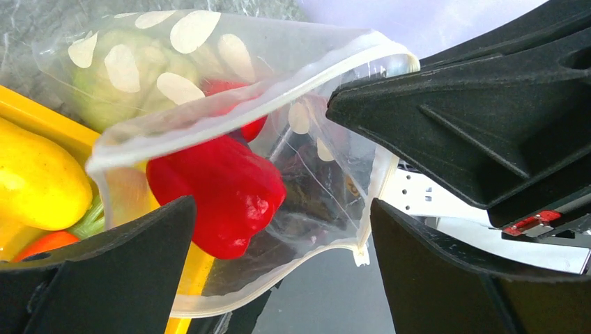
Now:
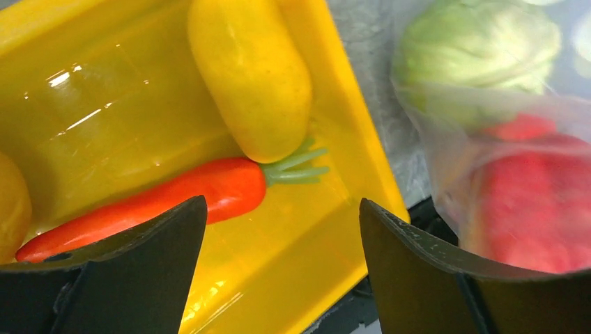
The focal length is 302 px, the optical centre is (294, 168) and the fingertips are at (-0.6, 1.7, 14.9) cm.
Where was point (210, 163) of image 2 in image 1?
[29, 247]
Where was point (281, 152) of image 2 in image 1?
[73, 212]
